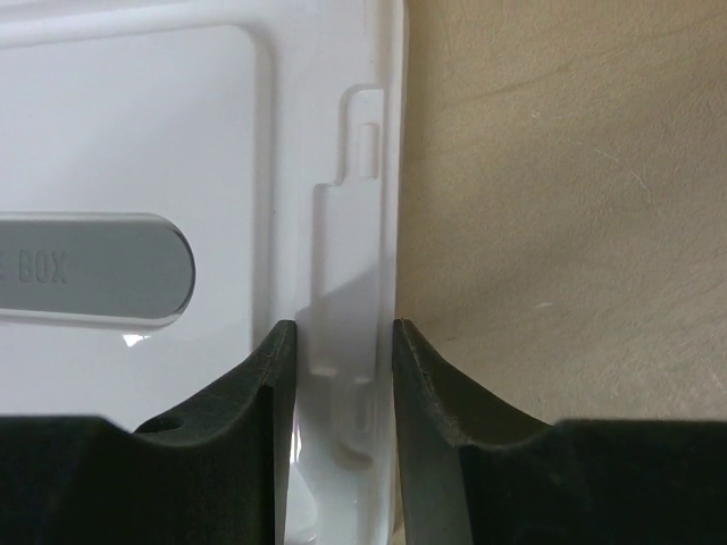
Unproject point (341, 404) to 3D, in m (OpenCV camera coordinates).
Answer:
(-0.007, 0.041, 0.153)

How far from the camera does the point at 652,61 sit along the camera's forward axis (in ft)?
0.48

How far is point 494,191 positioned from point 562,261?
3.1cm

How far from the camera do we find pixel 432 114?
160 mm

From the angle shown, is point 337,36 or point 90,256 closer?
point 337,36

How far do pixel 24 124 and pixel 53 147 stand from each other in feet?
0.05

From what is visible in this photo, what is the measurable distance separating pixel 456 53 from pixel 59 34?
13.5cm

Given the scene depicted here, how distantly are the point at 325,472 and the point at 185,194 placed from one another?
0.10 metres

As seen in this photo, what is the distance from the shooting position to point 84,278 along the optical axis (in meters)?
0.17

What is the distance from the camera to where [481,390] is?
9.3 cm

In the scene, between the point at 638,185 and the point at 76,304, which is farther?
the point at 76,304

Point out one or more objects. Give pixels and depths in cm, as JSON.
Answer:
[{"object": "white lid", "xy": [88, 125], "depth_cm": 16.9}]

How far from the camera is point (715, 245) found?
0.15 m

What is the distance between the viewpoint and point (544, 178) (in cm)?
15.5

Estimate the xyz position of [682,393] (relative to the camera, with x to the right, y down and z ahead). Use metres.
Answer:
(0.098, 0.037, 0.152)

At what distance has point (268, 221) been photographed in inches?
6.37

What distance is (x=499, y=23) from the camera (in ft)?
0.50

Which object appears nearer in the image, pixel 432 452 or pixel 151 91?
pixel 432 452
